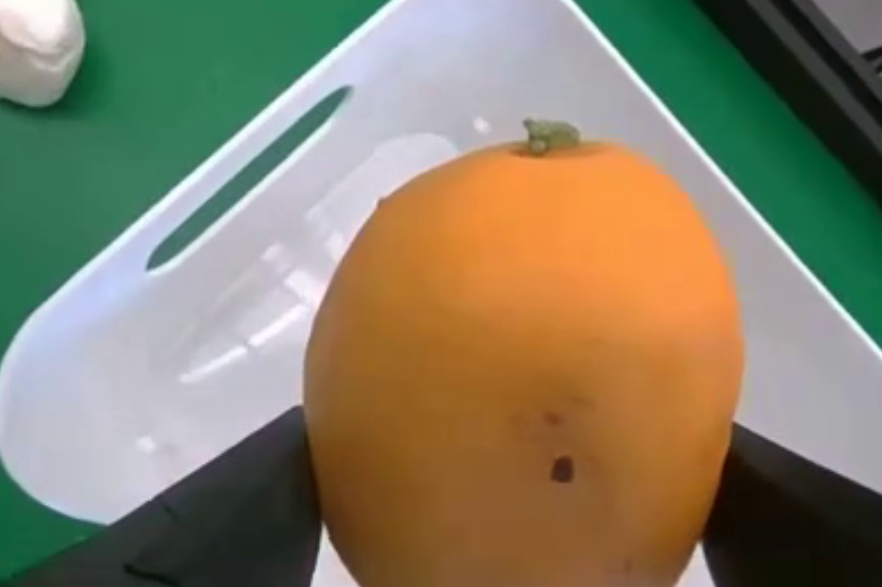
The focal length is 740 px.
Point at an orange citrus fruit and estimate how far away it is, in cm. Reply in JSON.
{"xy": [520, 402], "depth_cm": 7.7}
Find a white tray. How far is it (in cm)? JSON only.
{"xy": [153, 345], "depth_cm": 20.0}
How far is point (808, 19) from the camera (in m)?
0.236
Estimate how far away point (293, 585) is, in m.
0.089
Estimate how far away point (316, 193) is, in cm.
21.0
